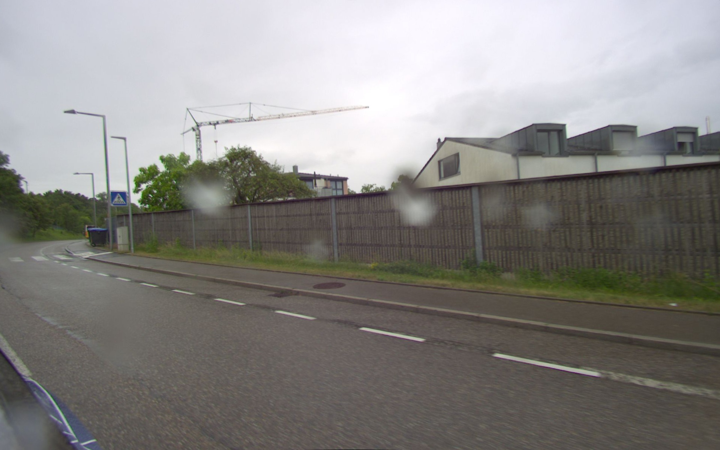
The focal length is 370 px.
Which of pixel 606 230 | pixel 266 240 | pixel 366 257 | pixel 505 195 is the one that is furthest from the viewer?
pixel 266 240

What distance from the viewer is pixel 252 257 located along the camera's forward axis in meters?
14.5

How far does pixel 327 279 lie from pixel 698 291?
7.52 m

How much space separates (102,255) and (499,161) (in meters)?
22.4

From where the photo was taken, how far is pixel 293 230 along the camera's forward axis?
14.0 meters

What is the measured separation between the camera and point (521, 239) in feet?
28.6

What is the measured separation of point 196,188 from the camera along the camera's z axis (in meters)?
18.6

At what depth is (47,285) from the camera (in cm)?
1089

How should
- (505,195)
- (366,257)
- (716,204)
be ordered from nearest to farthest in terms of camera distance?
(716,204)
(505,195)
(366,257)

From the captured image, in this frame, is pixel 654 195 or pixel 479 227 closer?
pixel 654 195

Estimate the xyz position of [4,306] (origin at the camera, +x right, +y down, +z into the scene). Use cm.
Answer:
(-712, 164, 760)

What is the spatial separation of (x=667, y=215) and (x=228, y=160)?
1903 cm

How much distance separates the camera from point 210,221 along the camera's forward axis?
17921 mm

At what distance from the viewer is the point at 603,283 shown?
745 cm

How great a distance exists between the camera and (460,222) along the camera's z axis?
31.8 ft

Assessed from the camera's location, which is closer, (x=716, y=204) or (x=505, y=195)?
(x=716, y=204)

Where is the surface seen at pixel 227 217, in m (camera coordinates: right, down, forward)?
(-5.73, -0.26, 16.92)

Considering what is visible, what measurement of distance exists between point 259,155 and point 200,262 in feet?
30.0

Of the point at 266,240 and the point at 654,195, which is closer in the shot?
the point at 654,195

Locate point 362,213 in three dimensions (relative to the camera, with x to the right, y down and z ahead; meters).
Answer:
(0.27, -0.30, 11.81)

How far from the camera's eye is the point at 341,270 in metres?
11.3

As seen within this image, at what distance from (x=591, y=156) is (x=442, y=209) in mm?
13528

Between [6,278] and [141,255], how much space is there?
6.73 metres
